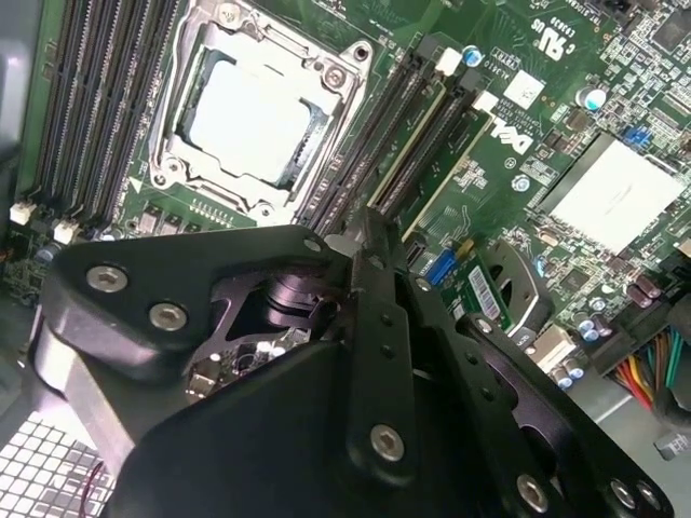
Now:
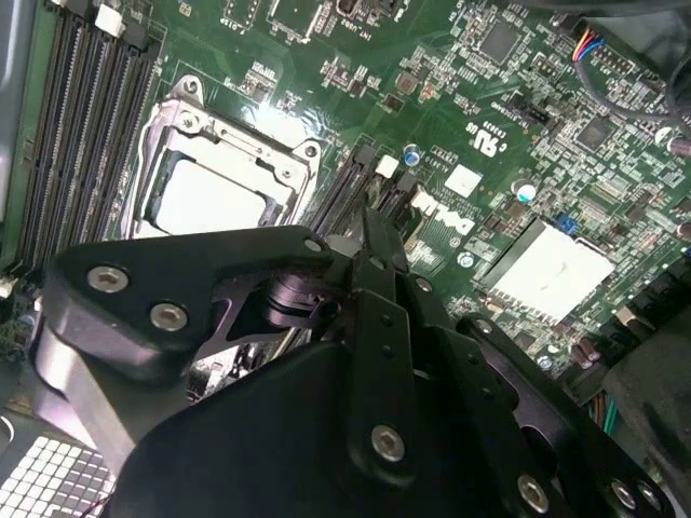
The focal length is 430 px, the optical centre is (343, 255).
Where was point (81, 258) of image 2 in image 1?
on the gripper
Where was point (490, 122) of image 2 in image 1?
[559, 18]
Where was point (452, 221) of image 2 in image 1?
[509, 138]
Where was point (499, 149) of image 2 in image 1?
[566, 51]
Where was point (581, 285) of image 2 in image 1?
[644, 212]
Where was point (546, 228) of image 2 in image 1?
[611, 145]
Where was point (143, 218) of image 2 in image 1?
[174, 133]
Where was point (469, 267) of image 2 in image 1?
[524, 191]
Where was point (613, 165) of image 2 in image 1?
[689, 70]
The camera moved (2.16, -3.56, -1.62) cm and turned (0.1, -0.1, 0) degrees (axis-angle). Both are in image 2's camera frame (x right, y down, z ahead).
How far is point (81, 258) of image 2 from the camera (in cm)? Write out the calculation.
In image 1: it moves with the camera, so can't triangulate
Depth by eye ≈ 7.4 cm
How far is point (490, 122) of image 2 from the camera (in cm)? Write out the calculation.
In image 1: (559, 18)
Lens distortion: small
With the camera's turn undone = (559, 18) rotated by (-0.1, 0.1, 0) degrees = (560, 19)
Shift in y = 19 − 122 = -103 px
Pixels from centre = 19 − 255 = -236 px
Depth = (focal length × move down − pixels from centre × move ahead) / shift = (430 × (-3.56) − (-236) × (-1.62)) / (-103) = (-1530.8 − 382.32) / (-103) = -1913.12 / (-103) = 18.6 cm
